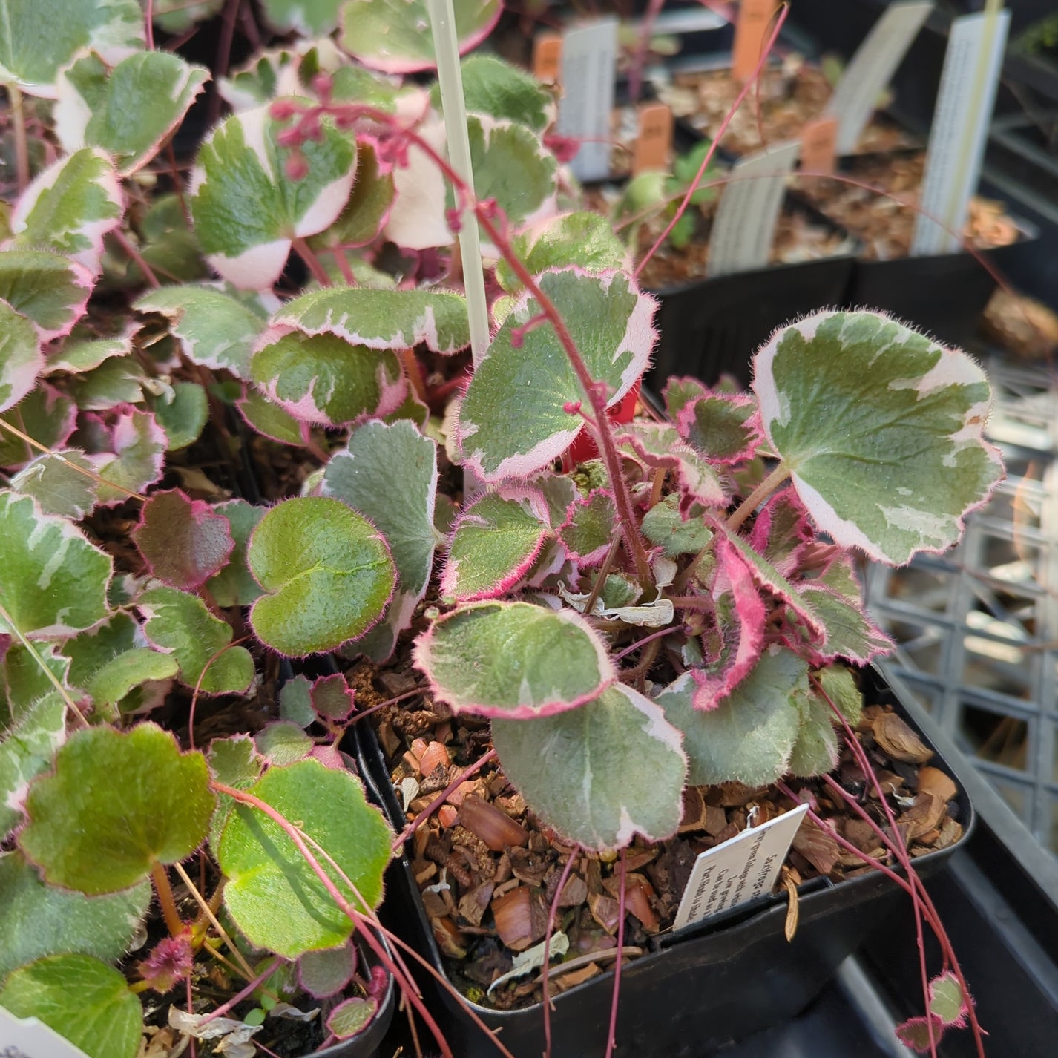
closer to camera (the green leaf with white margin near <876, 431> vs the white tag in background near <960, 129>) = the green leaf with white margin
closer to camera (the orange plant tag near <652, 138> vs the point at <994, 673>) = the point at <994, 673>
closer to camera (the point at <609, 330> vs the square nursery pot near <742, 311>) = the point at <609, 330>
